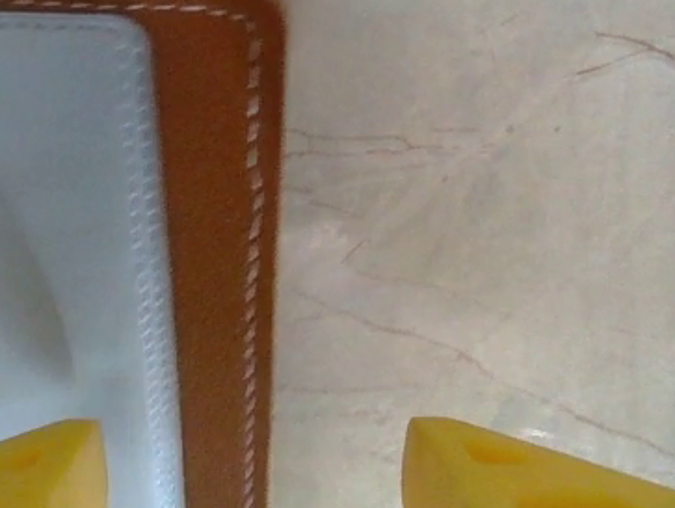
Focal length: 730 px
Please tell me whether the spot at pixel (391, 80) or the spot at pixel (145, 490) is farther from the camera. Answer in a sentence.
Comparing how far the spot at pixel (391, 80) and the spot at pixel (145, 490) are from the camera, the farther is the spot at pixel (145, 490).
